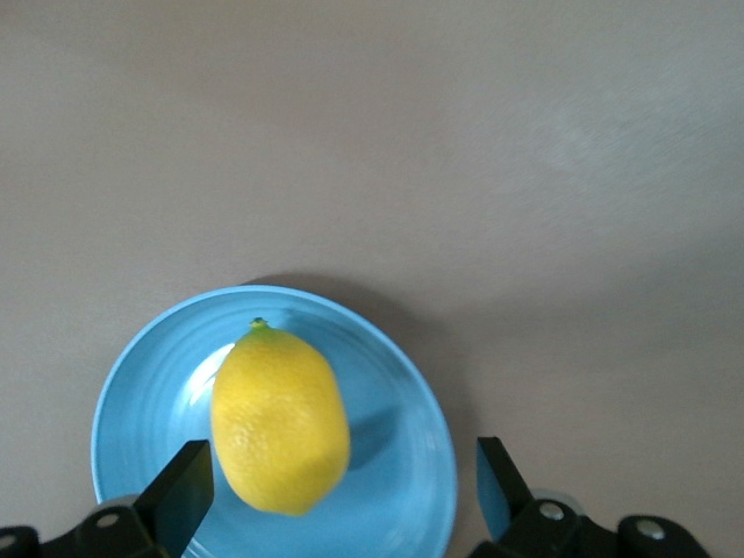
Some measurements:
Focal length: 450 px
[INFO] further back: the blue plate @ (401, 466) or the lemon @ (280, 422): blue plate
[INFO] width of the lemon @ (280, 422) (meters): 0.059
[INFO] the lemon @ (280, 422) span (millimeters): 91
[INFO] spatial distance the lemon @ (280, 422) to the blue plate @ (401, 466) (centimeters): 7.4
